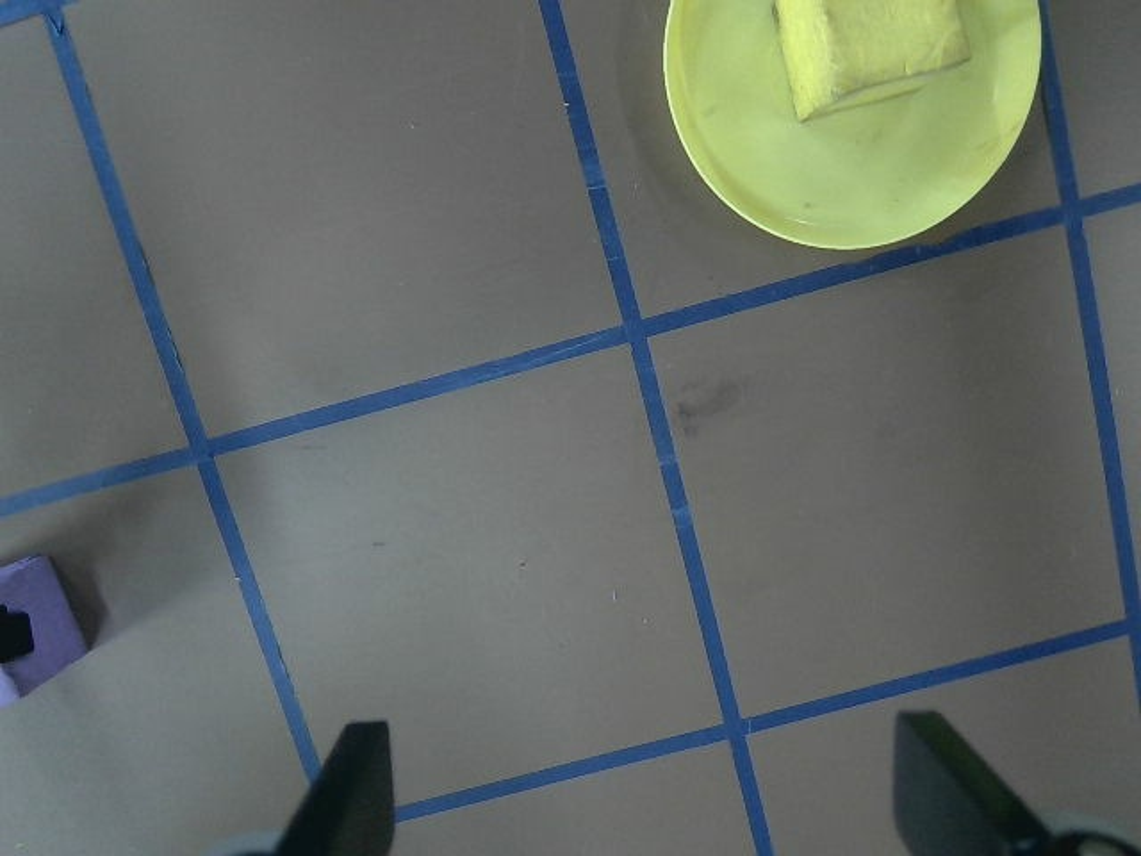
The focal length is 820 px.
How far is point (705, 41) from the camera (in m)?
0.413
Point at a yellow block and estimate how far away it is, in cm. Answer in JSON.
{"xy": [874, 45], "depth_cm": 35.9}
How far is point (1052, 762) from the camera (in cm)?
48.8
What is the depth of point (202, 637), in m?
0.467
